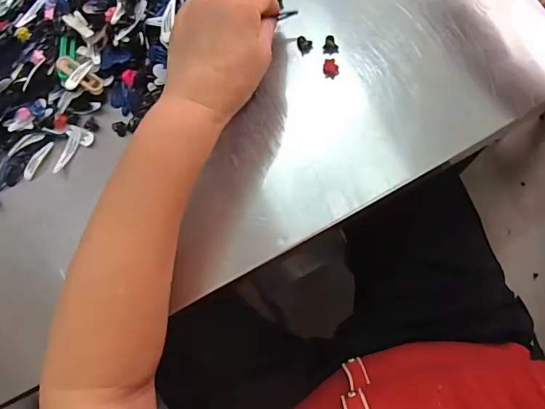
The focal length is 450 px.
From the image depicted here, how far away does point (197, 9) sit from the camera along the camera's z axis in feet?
1.00

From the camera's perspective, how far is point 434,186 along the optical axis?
1.611 ft

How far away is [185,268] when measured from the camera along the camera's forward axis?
1.203ft

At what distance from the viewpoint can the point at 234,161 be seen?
37.9 centimetres

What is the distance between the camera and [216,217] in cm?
37.0

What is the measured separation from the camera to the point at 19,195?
0.41 m

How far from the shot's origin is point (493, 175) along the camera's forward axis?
1.16 m

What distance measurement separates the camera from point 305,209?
0.36m
